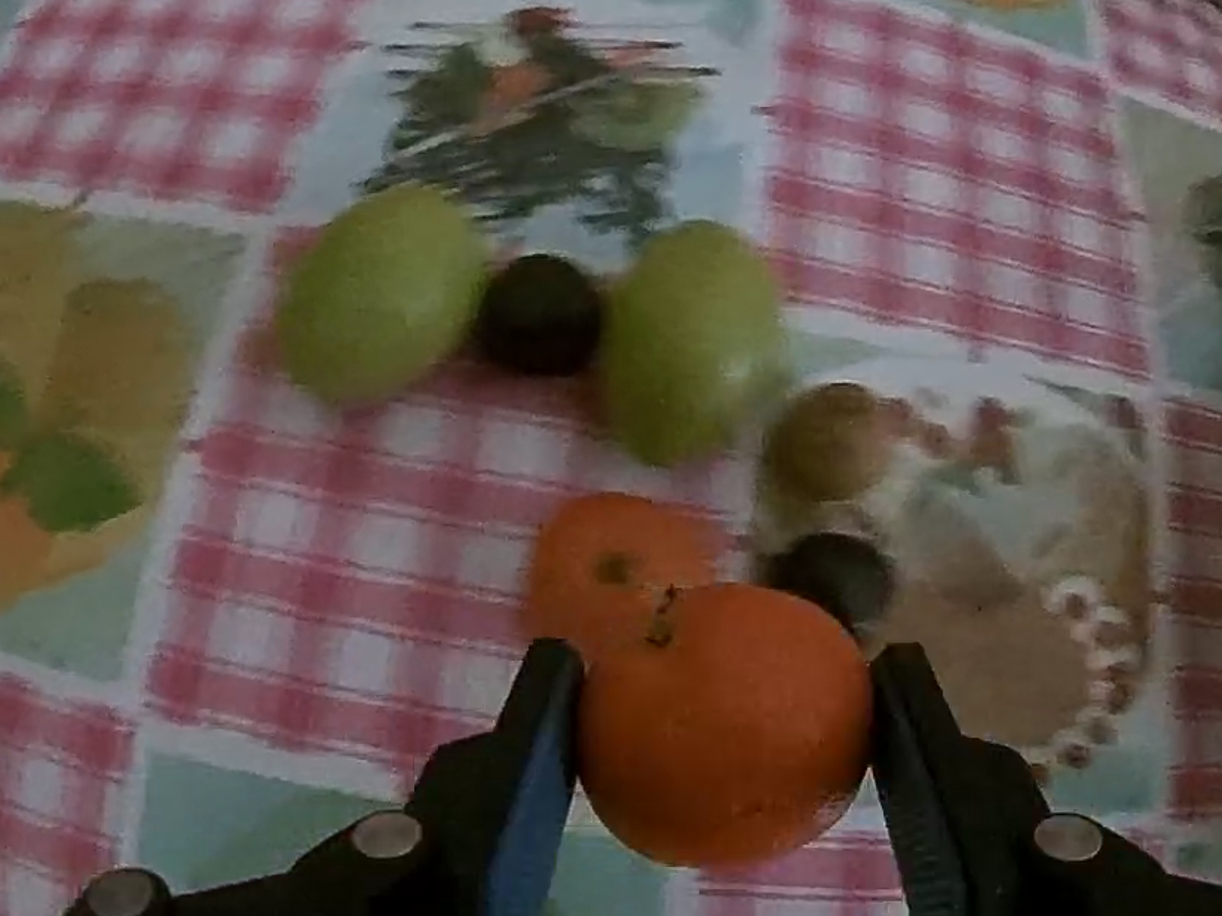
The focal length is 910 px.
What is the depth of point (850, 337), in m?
0.233
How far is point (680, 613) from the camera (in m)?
0.109
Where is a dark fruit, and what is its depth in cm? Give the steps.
Pixel: (538, 319)
Endpoints: (526, 373), (555, 256)
Size in pixels = √((555 - 526)² + (373 - 256)²) = 121 px
Actual size ≈ 2.7 cm
Distance = focal length · actual size / size in pixels = 910 · 2.7 / 121 = 20.3 cm
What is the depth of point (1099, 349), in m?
0.250
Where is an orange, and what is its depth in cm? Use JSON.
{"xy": [719, 728], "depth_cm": 9.8}
